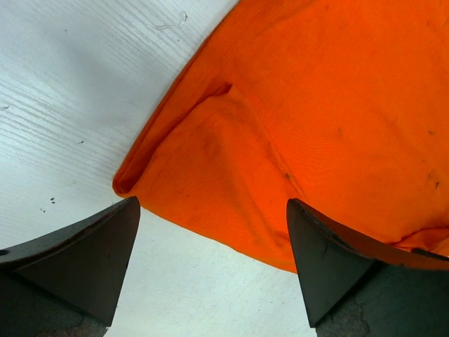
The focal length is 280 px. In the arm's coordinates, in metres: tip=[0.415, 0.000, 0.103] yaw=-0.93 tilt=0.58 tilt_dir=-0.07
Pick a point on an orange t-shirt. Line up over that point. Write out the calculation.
Orange t-shirt: pixel (316, 126)
Going straight down, the gripper lands at: (178, 152)
Error right in the picture ≈ 0.136 m
Error up in the picture ≈ 0.005 m
Picture right, in the arm's axes = (cos(yaw), sin(yaw)) = (cos(-0.93), sin(-0.93)) = (0.598, -0.802)
Picture up, in the arm's axes = (-sin(yaw), cos(yaw)) = (0.802, 0.598)
Move = error right × picture right + error up × picture up = 0.136 × (0.598, -0.802) + 0.005 × (0.802, 0.598) = (0.085, -0.106) m
Target = tip + move = (0.415, 0.000) + (0.085, -0.106) = (0.500, -0.106) m
Distance to move = √(0.085² + (-0.106)²) = 0.136 m
Lined up before moving (within 0.02 m)? 0.136 ≥ 0.02, so no
